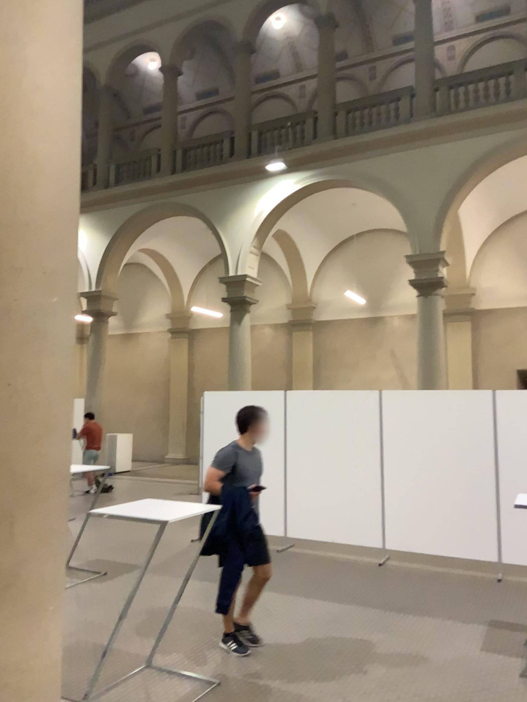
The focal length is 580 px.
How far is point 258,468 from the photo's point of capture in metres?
4.24

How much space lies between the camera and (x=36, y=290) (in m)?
2.49

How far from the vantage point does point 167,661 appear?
3.88 m

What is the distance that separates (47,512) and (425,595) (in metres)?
3.71

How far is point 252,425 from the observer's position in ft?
13.8

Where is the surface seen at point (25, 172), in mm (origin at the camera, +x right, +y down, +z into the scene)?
(-1027, -738, 2516)

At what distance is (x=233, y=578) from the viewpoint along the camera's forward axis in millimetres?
4016

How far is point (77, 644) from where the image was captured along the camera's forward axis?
4.12 meters

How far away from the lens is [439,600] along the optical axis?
4.87 m

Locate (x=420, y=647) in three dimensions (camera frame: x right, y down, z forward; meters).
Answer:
(1.11, 2.15, 4.11)

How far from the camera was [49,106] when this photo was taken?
2602mm

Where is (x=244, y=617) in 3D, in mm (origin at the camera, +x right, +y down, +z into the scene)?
(-129, 1948, 4141)

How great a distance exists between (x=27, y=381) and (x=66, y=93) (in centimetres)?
132

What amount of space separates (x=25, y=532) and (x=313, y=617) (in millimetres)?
2963

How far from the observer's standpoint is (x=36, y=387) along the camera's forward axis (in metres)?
2.46
